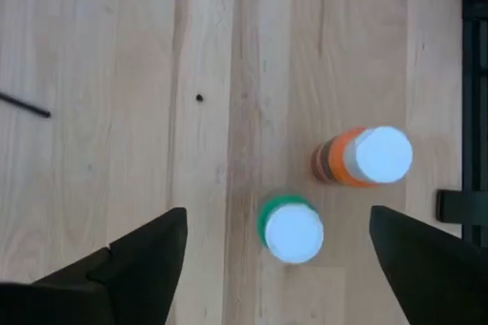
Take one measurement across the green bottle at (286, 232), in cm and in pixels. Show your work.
Real span ≈ 2.8 cm
Opposite edges: (270, 249), (312, 207)
Apparent span = √((312 − 270)² + (249 − 207)²) = 59 px
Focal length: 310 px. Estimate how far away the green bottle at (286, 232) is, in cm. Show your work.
Distance = focal length × real span / apparent span = 310 × 2.8 / 59 = 14.7 cm
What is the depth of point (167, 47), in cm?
24.3
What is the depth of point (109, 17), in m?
0.243
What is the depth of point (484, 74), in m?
0.239
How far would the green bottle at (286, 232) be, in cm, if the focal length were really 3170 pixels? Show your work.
Distance = focal length × real span / apparent span = 3170 × 2.8 / 59 = 150.4 cm
